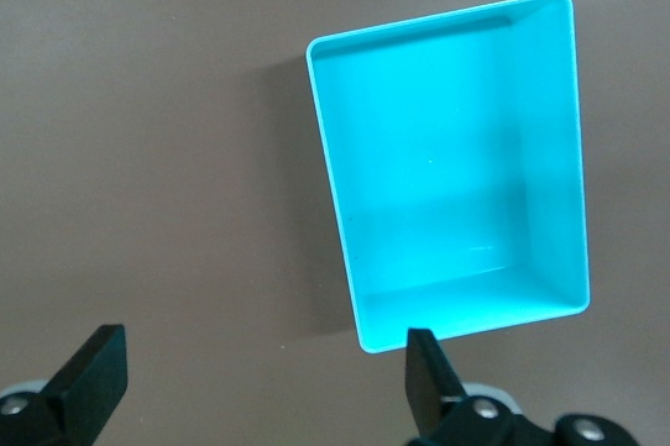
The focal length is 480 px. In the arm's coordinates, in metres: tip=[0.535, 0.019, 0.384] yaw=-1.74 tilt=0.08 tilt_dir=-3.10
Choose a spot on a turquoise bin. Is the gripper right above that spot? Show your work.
Turquoise bin: pixel (449, 110)
Where the gripper would land: (283, 153)
Offset right in the image ≈ 0.187 m
Offset up in the image ≈ 0.047 m
Image right, in the arm's axes = (cos(yaw), sin(yaw)) = (cos(-1.74), sin(-1.74)) = (-0.168, -0.986)
Image up, in the arm's axes = (-sin(yaw), cos(yaw)) = (0.986, -0.168)
Move = offset right × image right + offset up × image up = 0.187 × (-0.168, -0.986) + 0.047 × (0.986, -0.168) = (0.015, -0.192) m
Goal = tip + move = (0.535, 0.019) + (0.015, -0.192) = (0.550, -0.173) m
Distance to move = √(0.015² + (-0.192)²) = 0.193 m
Lined up (within 0.02 m)? 0.193 ≥ 0.02, so no
